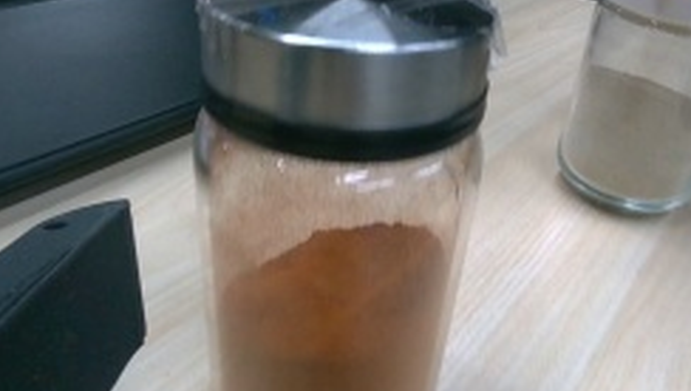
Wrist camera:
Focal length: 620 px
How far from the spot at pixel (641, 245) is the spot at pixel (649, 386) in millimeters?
78 mm
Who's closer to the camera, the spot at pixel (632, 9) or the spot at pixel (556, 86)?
The spot at pixel (632, 9)
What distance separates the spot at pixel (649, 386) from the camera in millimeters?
188 mm
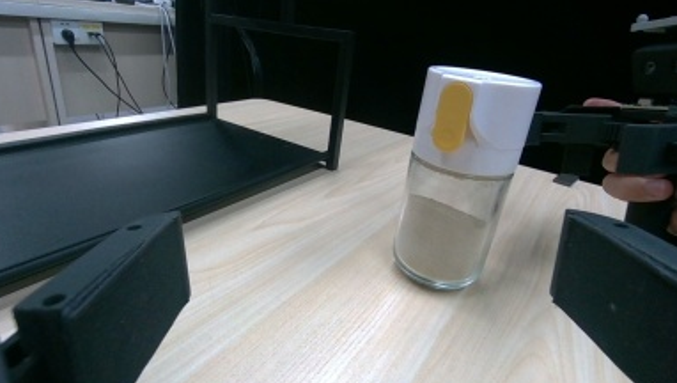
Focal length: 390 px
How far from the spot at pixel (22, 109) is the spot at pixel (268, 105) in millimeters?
1215 mm
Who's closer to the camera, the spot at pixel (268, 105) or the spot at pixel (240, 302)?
The spot at pixel (240, 302)
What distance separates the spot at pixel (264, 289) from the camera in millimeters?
226 mm
